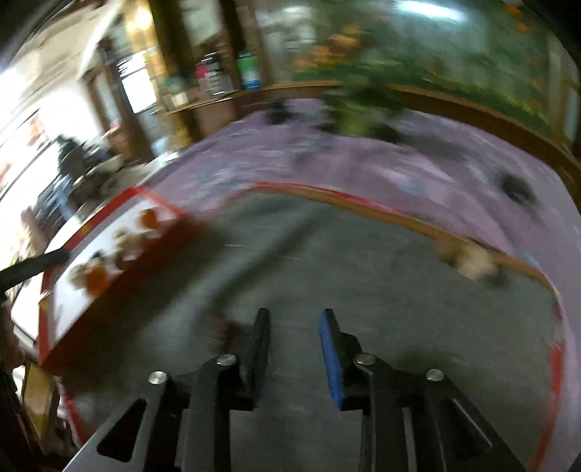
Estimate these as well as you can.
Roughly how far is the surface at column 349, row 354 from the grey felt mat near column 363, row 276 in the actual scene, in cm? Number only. 10.2
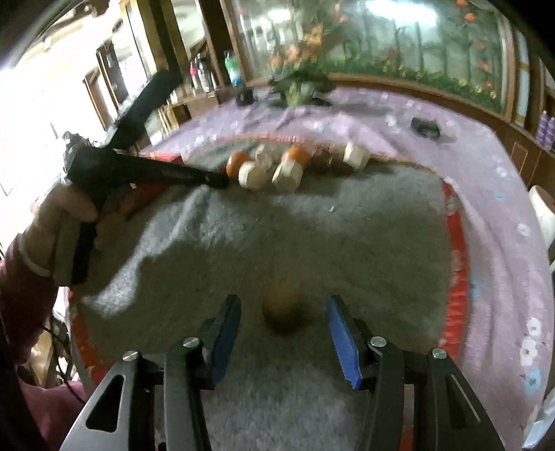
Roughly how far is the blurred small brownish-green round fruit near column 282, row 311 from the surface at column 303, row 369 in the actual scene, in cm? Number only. 3.9
